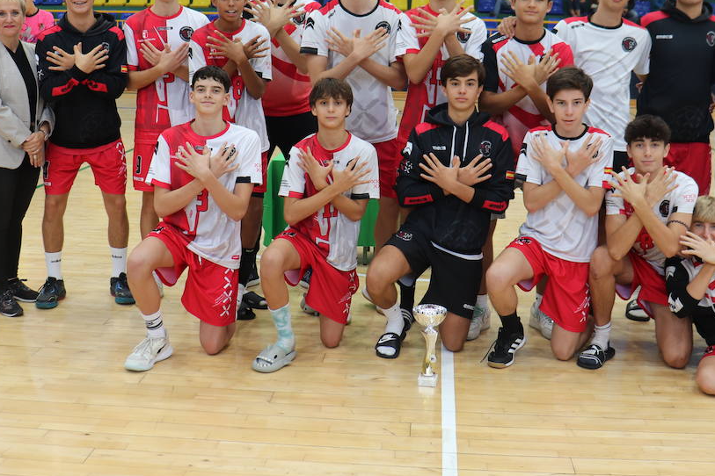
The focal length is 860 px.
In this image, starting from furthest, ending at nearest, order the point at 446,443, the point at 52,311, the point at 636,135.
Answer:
1. the point at 52,311
2. the point at 636,135
3. the point at 446,443

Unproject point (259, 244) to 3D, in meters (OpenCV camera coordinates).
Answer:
(-0.58, 0.04, 5.09)

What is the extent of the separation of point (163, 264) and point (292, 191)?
72 centimetres

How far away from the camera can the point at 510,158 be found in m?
4.22

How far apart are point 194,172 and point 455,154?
1.26 m

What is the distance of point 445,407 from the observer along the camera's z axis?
12.2 feet

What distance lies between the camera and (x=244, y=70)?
465 cm

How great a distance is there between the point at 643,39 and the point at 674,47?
0.56 feet

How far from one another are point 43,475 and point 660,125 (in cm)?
301

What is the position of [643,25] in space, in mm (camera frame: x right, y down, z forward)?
(1569, -1170, 4609)

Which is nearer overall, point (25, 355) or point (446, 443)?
point (446, 443)

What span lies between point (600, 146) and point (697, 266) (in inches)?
28.6

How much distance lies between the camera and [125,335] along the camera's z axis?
14.9 ft

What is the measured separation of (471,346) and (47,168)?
254 cm

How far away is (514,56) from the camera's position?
4.42 metres

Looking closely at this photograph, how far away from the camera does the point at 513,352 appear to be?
167 inches

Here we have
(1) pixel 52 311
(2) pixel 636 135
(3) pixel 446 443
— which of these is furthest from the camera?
(1) pixel 52 311

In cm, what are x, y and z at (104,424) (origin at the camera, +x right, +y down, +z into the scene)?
(-102, 75, 352)

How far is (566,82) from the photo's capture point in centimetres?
404

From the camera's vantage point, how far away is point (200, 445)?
3.35m

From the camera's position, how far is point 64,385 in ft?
12.8
